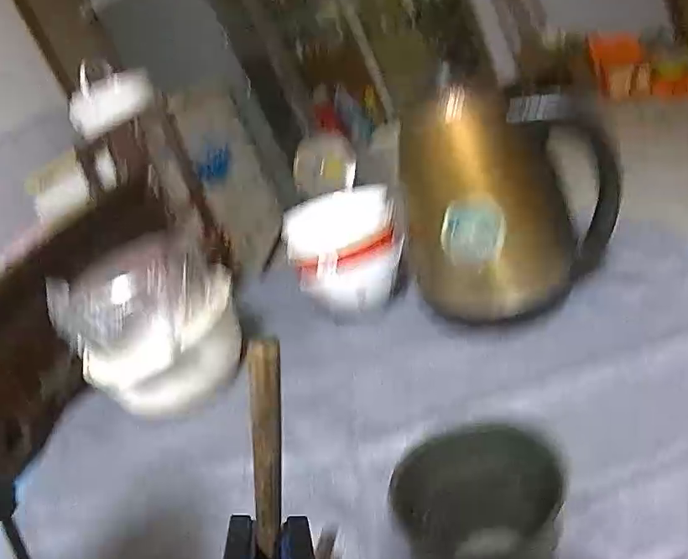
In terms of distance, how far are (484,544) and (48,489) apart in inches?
17.82

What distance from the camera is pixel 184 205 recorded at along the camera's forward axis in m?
1.613

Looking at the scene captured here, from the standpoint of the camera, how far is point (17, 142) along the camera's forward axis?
1827 mm

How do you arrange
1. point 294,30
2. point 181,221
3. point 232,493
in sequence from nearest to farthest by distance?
point 232,493, point 181,221, point 294,30

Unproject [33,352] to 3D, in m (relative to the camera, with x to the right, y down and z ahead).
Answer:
(-0.411, 0.083, 0.595)

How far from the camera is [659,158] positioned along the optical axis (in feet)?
7.384

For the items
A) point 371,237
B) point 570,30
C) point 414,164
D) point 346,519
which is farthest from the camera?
point 570,30

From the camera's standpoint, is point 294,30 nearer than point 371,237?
No

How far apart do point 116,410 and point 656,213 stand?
202.3 cm

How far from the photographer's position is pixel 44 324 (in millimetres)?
624

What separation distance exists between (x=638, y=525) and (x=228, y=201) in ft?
6.885

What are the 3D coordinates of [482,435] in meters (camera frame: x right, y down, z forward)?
(0.068, 0.072, 0.236)

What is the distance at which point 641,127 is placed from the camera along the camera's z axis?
2.731 metres

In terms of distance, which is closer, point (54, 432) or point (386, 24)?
point (54, 432)

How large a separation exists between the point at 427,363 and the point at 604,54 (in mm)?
4004

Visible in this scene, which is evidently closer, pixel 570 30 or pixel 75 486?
pixel 75 486

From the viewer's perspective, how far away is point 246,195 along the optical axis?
2.380m

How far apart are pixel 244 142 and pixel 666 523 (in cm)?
255.1

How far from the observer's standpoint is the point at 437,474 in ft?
0.786

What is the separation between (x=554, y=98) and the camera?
0.404m

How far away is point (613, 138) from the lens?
2.665 m

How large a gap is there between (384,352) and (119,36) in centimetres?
289.3

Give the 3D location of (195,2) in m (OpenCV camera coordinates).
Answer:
(-0.719, -1.570, 2.472)
